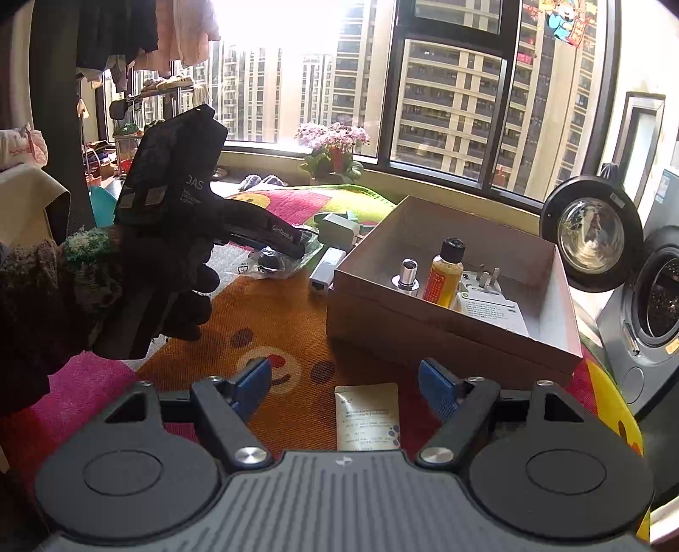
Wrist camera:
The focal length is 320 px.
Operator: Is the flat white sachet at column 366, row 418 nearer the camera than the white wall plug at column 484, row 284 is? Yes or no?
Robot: Yes.
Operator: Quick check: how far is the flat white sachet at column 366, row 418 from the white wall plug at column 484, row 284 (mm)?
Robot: 196 millimetres.
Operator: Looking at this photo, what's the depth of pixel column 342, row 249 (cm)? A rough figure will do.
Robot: 38 centimetres.
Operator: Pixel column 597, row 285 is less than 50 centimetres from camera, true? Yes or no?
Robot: No.
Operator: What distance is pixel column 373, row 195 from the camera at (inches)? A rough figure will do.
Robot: 21 inches.
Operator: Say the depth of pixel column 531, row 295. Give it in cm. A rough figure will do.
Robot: 34 centimetres.
